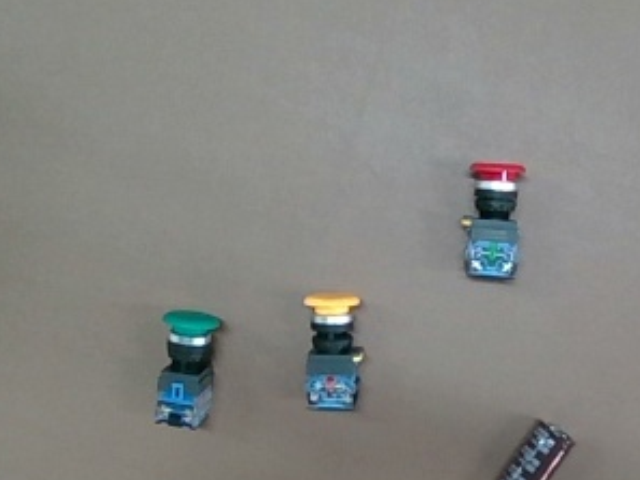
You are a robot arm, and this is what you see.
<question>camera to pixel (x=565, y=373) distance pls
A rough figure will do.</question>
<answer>58 centimeters.</answer>
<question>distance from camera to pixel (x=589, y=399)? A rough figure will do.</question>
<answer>58 centimeters.</answer>
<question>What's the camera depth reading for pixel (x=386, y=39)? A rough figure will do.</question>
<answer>60 centimeters.</answer>
